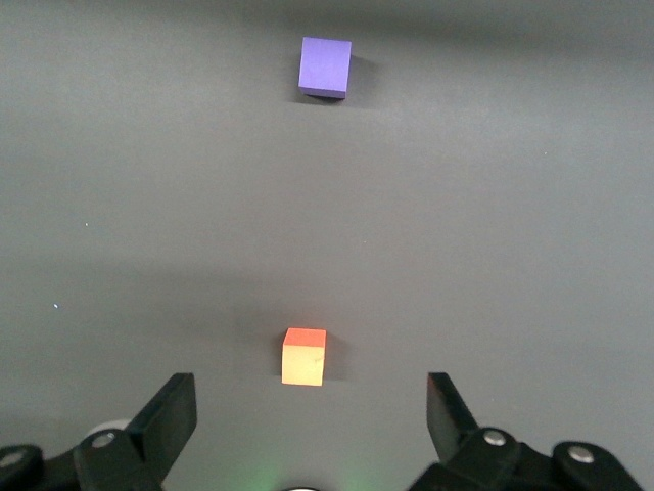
Question: Planning a pinch grasp on the orange block at (304,358): how wide is it? Roughly is fine.
Answer: roughly 6 centimetres

Question: What's the depth to the orange block at (304,358)? Roughly is fine.
Answer: roughly 58 centimetres

Question: Camera-to-purple block at (326,67) range? Roughly is fine.
Answer: roughly 50 centimetres

